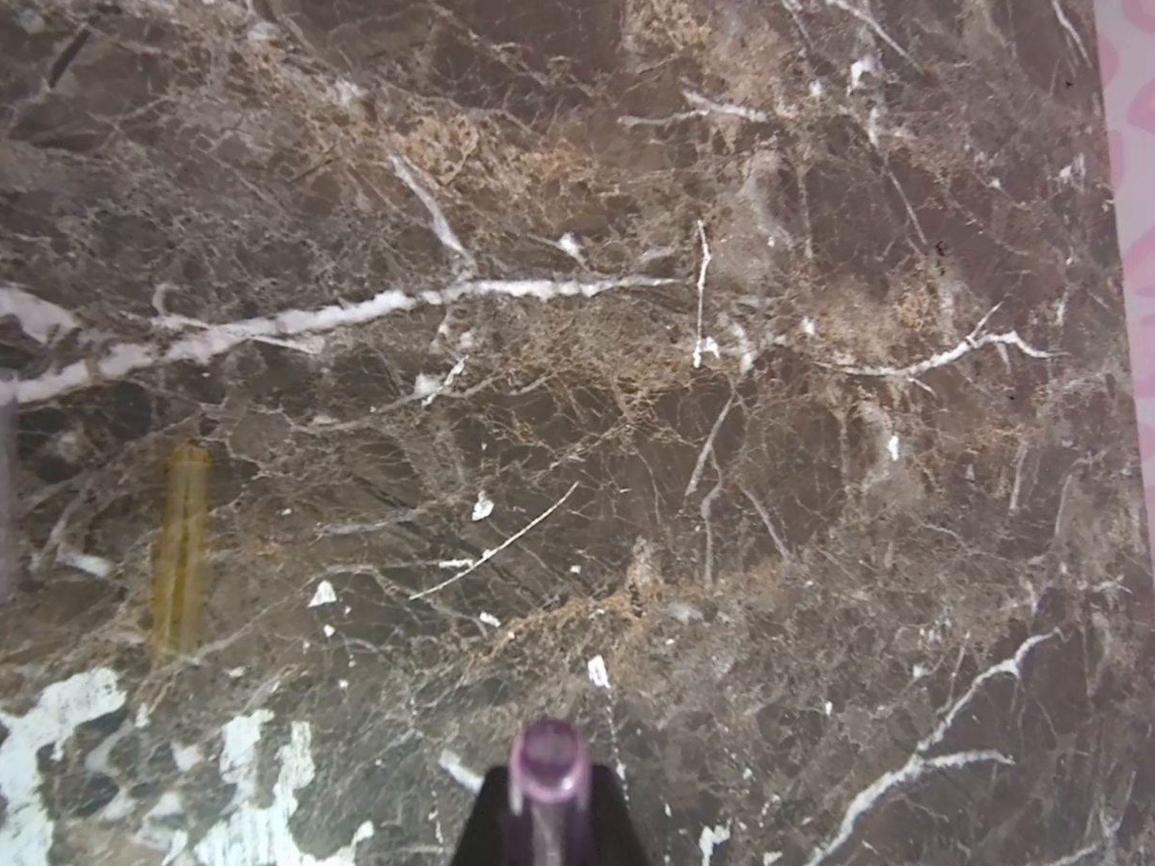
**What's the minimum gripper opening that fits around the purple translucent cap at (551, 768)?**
0.4 in

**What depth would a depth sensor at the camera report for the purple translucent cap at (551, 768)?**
3.4 in

